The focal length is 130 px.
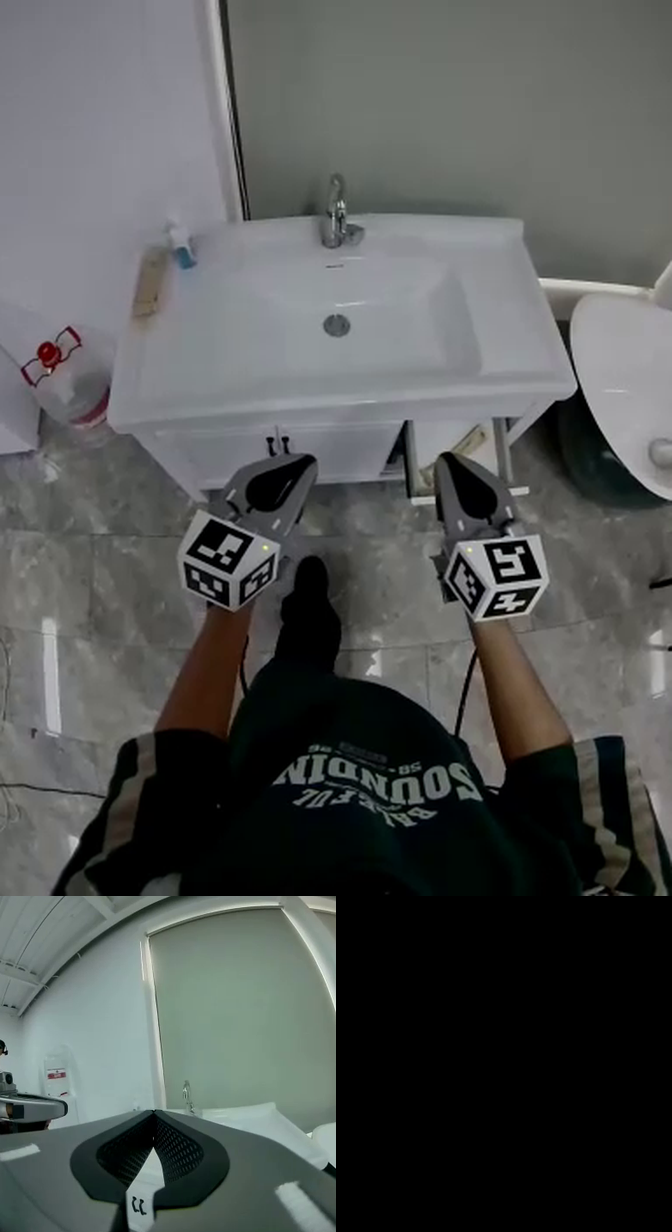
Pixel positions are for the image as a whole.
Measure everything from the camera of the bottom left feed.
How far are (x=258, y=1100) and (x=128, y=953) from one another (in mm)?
1636

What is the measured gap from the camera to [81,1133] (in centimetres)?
6.2

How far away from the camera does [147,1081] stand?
91.4 cm

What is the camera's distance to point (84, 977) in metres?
1.145

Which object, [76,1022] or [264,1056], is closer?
[264,1056]

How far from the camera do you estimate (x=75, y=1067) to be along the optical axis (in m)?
1.214

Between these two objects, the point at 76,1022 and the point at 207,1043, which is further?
the point at 76,1022

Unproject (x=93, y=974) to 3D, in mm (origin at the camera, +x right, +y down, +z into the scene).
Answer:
(-800, -969, 1088)

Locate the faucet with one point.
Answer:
[186, 1095]

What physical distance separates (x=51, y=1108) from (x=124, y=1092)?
0.886 m

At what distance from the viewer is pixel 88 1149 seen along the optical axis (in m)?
0.051

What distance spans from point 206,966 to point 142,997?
1.941 feet

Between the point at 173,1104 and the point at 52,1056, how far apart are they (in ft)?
4.372

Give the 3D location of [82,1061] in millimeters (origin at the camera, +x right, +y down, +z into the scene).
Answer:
(-876, -11, 1168)

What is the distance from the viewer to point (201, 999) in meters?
0.919

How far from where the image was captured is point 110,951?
1.007 metres

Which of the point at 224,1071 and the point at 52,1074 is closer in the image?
the point at 224,1071

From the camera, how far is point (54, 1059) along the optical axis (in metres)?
1.098
